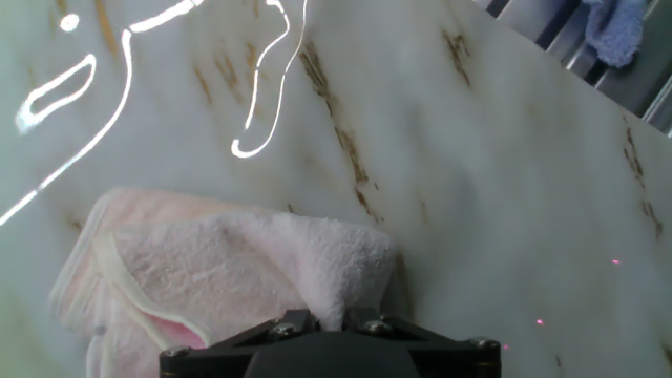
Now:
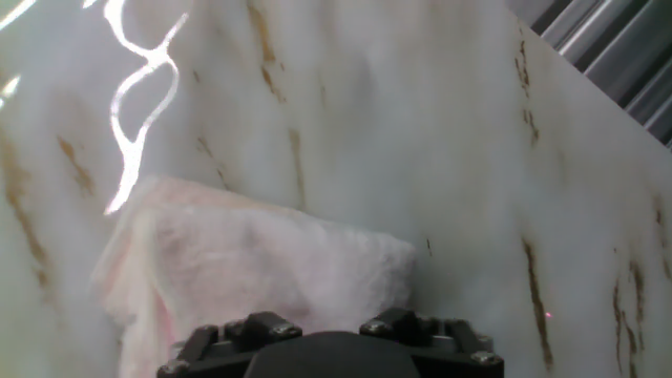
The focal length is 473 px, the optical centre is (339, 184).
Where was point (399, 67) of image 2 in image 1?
[500, 172]
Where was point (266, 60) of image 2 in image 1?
[358, 181]
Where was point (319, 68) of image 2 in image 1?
[415, 183]
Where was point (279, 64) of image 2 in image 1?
[372, 184]
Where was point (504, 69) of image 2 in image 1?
[613, 160]
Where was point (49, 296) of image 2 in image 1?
out of view
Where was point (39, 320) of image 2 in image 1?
out of view
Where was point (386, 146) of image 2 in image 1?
[499, 258]
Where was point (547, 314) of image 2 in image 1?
out of view
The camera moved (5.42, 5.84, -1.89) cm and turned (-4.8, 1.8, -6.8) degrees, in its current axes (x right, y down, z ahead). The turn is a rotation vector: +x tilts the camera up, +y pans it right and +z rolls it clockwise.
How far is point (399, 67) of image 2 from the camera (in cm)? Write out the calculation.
Same point in image 1: (500, 172)
Lens distortion: small
With the camera's turn undone = (500, 172) rotated by (4.8, -1.8, 6.8) degrees = (487, 151)
Parallax in x = 487 - 399 = 88 px
Pixels from centre = 487 - 339 = 148 px
Depth = (focal length * move right - pixels from centre * move ahead) / parallax = (473 * 5.42 - 148 * (-1.89)) / 88 = (2563.66 - (-279.72)) / 88 = 2843.38 / 88 = 32.3 cm
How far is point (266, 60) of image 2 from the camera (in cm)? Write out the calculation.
Same point in image 1: (358, 181)
Lens distortion: small
With the camera's turn undone = (358, 181) rotated by (4.8, -1.8, 6.8) degrees = (346, 143)
Parallax in y = 143 - 60 = 83 px
Pixels from centre = 143 - 184 = -41 px
Depth = (focal length * move down - pixels from centre * move ahead) / parallax = (473 * 5.84 - (-41) * (-1.89)) / 83 = (2762.32 - 77.49) / 83 = 2684.83 / 83 = 32.3 cm
